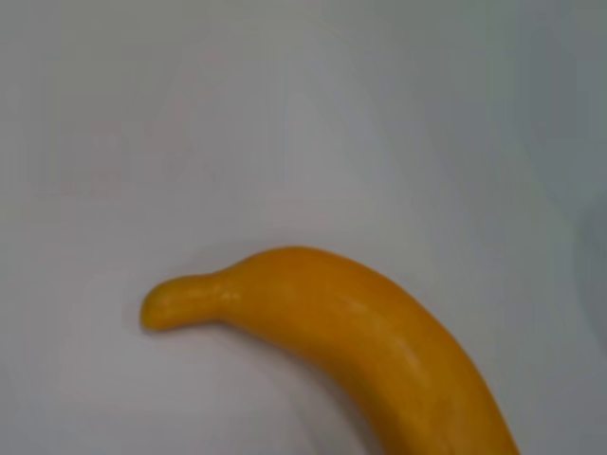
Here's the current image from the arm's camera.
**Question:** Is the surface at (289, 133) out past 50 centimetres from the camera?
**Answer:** no

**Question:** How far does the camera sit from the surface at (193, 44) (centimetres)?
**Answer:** About 23 centimetres from the camera.

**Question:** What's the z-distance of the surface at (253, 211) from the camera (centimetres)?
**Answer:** About 21 centimetres from the camera.

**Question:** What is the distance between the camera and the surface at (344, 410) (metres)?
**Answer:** About 0.19 metres.

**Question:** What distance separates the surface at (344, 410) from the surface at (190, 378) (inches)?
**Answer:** approx 2 inches

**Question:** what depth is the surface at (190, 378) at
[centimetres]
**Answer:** Close to 18 centimetres.

